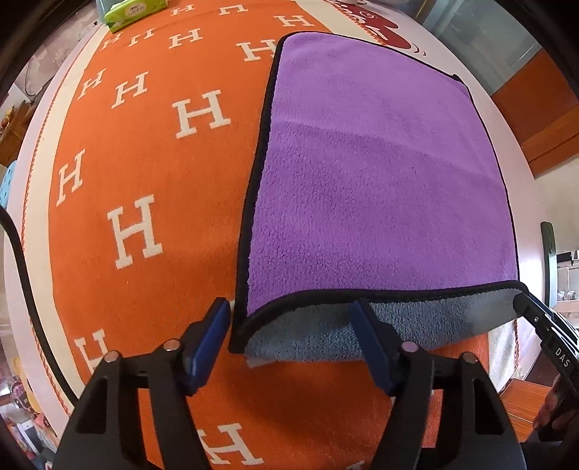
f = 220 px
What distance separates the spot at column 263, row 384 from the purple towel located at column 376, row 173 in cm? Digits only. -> 16.4
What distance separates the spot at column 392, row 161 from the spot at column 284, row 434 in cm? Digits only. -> 22.1
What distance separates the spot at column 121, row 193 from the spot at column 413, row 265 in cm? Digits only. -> 22.2
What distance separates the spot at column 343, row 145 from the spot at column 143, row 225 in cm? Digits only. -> 15.4
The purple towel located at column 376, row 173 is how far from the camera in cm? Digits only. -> 14.6
